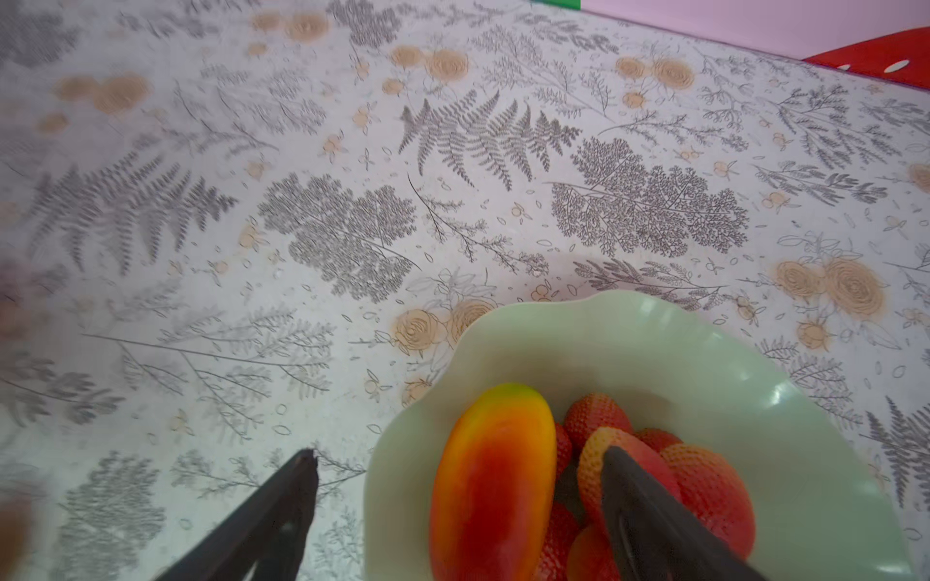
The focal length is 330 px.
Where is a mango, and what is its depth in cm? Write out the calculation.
Position in the image: (495, 475)
Edges: (435, 478), (553, 489)
Span in pixels = sqrt((553 - 435)^2 + (489 - 478)^2) = 119 px
Physical span ≈ 4.7 cm
Distance from the camera = focal length * physical span / span in pixels = 330 * 4.7 / 119 = 13.0 cm
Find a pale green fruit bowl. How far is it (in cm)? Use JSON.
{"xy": [618, 344], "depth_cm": 17.2}
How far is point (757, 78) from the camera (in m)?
0.32
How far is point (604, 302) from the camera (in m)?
0.16
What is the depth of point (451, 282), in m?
0.23
